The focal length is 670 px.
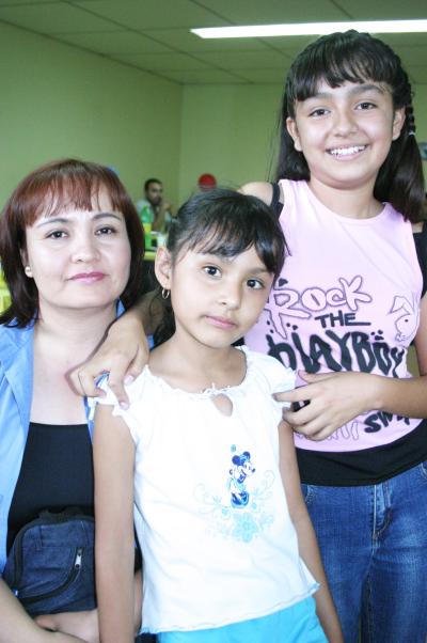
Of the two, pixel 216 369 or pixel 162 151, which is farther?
pixel 162 151

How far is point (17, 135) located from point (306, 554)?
22.0ft

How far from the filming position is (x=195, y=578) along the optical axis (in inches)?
41.4

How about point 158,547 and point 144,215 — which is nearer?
point 158,547

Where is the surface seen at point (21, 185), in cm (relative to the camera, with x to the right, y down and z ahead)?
(-36, -26, 126)

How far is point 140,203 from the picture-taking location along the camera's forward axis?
878cm

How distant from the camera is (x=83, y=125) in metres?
8.09

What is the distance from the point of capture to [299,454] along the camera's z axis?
51.2 inches

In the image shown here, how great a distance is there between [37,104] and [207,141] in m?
3.59

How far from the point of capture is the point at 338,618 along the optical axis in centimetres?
129

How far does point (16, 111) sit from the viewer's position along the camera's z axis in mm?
7059

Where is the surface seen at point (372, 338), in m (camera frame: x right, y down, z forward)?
(0.30, 0.03, 1.27)

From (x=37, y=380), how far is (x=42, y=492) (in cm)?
21

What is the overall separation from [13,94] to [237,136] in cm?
404

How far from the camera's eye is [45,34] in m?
7.18

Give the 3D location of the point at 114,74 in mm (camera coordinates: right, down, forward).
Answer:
(-1252, -3133, 8508)

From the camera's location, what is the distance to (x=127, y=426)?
1.08 meters

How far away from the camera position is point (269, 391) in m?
1.23

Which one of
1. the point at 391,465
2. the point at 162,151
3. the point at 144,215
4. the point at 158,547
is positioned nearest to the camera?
the point at 158,547

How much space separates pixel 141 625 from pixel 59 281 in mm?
618

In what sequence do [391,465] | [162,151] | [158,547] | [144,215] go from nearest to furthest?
[158,547]
[391,465]
[144,215]
[162,151]

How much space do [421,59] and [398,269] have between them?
6.99 m

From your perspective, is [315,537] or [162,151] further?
[162,151]
